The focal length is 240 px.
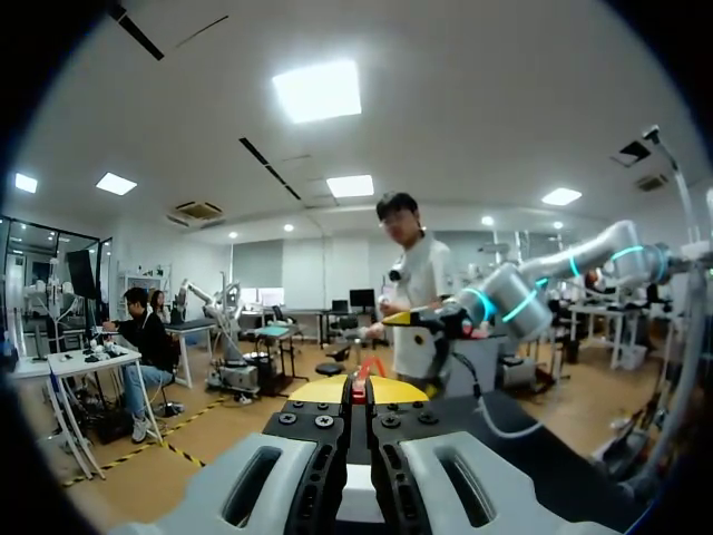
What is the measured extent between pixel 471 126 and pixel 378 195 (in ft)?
6.789

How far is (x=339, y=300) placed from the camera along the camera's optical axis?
495.6cm

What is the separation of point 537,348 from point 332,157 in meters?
3.565

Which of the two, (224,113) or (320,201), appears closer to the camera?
(224,113)

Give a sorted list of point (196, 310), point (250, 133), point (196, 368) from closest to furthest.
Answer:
point (250, 133) < point (196, 368) < point (196, 310)

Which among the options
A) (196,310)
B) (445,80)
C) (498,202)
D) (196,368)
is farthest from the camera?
(196,310)

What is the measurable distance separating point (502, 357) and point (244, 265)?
223.36 inches

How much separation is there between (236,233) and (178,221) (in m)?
1.420

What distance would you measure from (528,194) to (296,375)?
4.803 m

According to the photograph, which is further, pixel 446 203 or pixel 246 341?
pixel 246 341

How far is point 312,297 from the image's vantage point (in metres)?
5.271

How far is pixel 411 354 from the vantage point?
979 mm

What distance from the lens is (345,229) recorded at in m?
5.117

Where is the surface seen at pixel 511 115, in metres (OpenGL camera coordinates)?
(1.381, 1.477, -1.464)

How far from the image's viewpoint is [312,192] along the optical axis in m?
3.333

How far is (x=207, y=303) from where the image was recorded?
89.63 inches

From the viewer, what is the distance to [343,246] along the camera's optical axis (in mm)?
5305

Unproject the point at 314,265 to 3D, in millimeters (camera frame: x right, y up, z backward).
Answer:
(-1075, 222, -5312)

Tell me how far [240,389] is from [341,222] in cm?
354.5

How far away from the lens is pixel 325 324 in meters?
5.002

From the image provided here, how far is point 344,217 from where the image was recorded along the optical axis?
4373 mm

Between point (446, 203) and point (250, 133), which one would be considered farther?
point (446, 203)

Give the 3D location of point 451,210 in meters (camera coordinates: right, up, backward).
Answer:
(1.639, 1.196, -3.982)
